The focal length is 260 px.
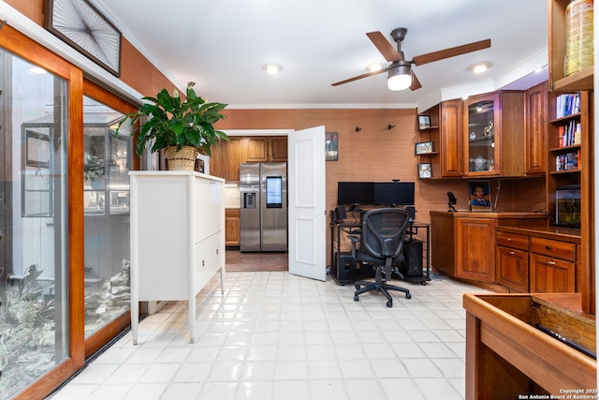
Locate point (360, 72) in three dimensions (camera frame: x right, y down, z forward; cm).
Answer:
(68, -142, 290)

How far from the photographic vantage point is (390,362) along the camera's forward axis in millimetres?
1734

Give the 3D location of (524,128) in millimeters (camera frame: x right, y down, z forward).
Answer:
(2646, -836, 3053)

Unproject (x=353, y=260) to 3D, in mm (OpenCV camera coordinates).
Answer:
(702, 793, 3387)

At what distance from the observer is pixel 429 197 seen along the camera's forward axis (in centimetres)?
383

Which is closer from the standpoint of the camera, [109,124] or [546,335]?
[546,335]

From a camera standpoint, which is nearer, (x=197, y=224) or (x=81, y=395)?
(x=81, y=395)

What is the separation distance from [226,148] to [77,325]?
4.16 metres

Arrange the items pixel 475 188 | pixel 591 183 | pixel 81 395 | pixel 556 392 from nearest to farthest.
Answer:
pixel 556 392, pixel 591 183, pixel 81 395, pixel 475 188

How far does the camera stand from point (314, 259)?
11.5ft

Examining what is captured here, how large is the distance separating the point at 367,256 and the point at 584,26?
2.41 meters

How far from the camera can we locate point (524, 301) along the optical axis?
0.79 m

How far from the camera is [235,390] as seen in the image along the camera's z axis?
1.50 meters

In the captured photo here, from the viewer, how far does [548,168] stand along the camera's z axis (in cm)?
274

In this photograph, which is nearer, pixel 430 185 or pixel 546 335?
pixel 546 335

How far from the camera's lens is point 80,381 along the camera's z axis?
1584 mm

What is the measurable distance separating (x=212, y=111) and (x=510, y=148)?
11.1 feet

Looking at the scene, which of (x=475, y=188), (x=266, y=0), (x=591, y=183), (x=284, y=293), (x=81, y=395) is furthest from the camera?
(x=475, y=188)

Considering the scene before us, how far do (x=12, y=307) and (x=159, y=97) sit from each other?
5.12ft

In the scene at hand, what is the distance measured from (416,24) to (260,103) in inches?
89.9

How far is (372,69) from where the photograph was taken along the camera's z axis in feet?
9.32

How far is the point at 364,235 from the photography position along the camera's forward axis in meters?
2.75

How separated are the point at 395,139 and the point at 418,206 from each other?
1057 millimetres
